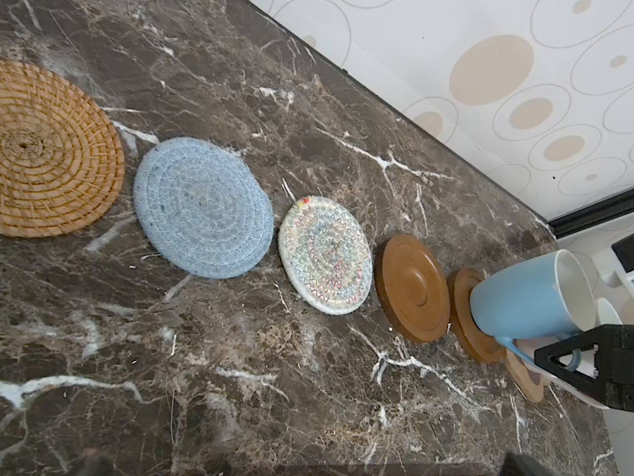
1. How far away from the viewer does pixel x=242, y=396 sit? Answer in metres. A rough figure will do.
0.26 metres
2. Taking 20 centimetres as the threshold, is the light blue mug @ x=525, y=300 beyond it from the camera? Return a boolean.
True
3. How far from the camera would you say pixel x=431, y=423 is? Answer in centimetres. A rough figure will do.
37 centimetres
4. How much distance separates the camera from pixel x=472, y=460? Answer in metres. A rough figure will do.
0.39 metres
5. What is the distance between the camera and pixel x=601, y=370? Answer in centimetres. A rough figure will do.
35 centimetres
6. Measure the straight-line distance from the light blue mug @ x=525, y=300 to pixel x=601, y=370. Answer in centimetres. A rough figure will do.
9 centimetres
